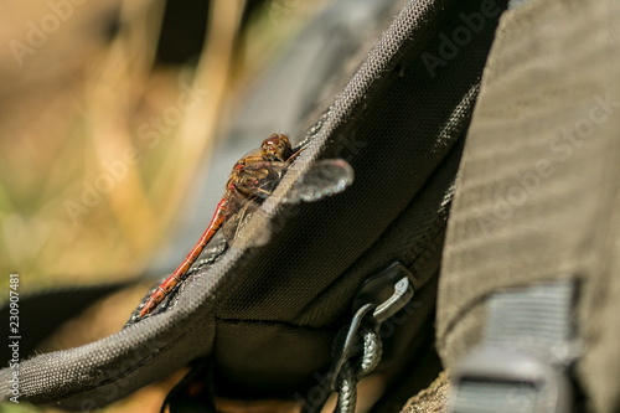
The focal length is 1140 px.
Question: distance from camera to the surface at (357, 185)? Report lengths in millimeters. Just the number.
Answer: 173

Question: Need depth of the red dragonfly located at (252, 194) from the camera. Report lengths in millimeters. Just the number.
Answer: 193

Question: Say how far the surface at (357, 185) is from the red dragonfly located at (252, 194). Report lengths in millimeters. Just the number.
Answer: 27

